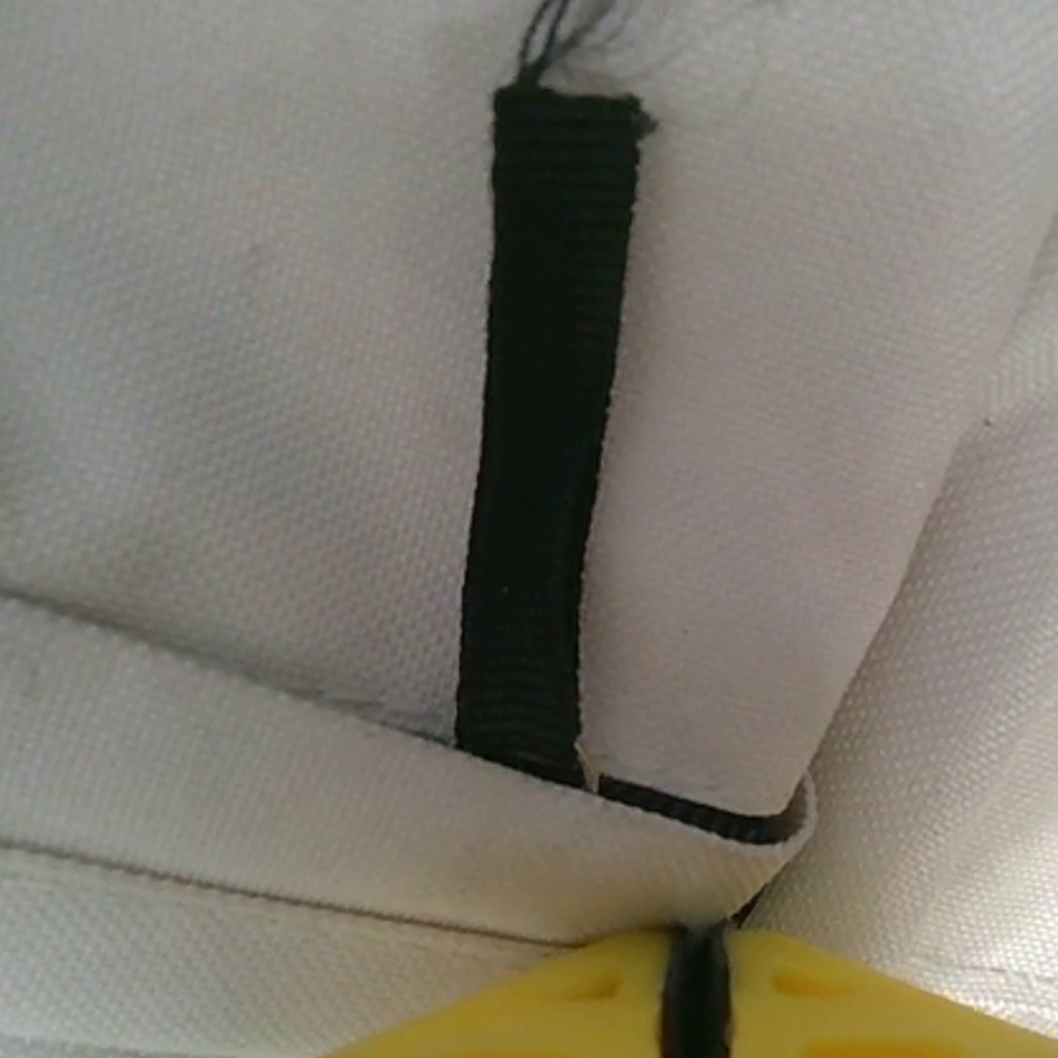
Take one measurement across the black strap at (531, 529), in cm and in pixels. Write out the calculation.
Physical size ≈ 5.0 cm
Endpoints: (509, 766), (574, 94)
Size in pixels = sqrt((574 - 509)^2 + (766 - 94)^2) = 675 px
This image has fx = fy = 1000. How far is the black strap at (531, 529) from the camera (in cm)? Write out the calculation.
Distance = focal length * physical size / size in pixels = 1000 * 5.0 / 675 = 7.4 cm
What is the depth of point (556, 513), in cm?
7.7
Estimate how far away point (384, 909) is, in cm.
8.2
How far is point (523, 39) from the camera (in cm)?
6.7
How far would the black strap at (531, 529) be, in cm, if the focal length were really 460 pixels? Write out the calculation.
Distance = focal length * physical size / size in pixels = 460 * 5.0 / 675 = 3.4 cm
